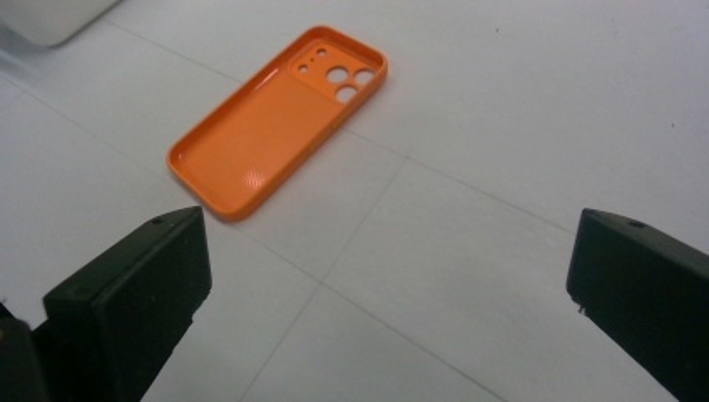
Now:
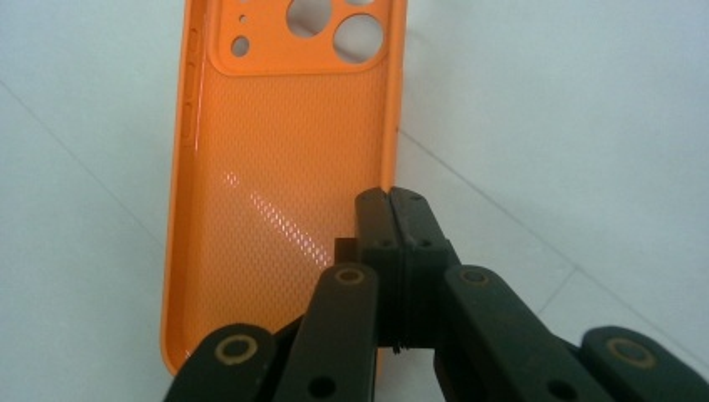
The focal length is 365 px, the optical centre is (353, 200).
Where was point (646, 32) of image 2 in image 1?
[426, 58]
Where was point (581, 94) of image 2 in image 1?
[399, 85]
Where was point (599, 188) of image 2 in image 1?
[414, 122]
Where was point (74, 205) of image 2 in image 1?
[120, 178]
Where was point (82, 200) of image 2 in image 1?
[125, 175]
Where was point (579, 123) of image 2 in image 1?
[400, 97]
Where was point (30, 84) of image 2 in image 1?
[96, 123]
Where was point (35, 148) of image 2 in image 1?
[97, 154]
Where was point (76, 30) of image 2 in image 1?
[125, 95]
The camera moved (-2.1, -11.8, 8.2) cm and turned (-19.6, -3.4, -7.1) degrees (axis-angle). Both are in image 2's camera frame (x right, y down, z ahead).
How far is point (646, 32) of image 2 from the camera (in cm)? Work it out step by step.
Match in image 1: (426, 58)
Lens distortion: small
Corrected for the turn = (426, 58) rotated by (19.6, 3.4, 7.1) degrees = (499, -104)
Shift in x = 499 - 646 = -147 px
Pixels from centre = 499 - 353 = 146 px
Depth = (focal length * move right - pixels from centre * move ahead) / shift = (365 * (-2.1) - 146 * 8.2) / (-147) = (-766.5 - 1197.2) / (-147) = -1963.7 / (-147) = 13.4 cm
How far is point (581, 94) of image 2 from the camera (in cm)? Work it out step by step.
Match in image 1: (399, 85)
Lens distortion: small
Corrected for the turn = (399, 85) rotated by (19.6, 3.4, 7.1) degrees = (458, -68)
Shift in y = -68 - 94 = -162 px
Pixels from centre = -68 - 200 = -268 px
Depth = (focal length * move down - pixels from centre * move ahead) / shift = (365 * (-11.8) - (-268) * 8.2) / (-162) = (-4307 - (-2197.6)) / (-162) = -2109.4 / (-162) = 13.0 cm
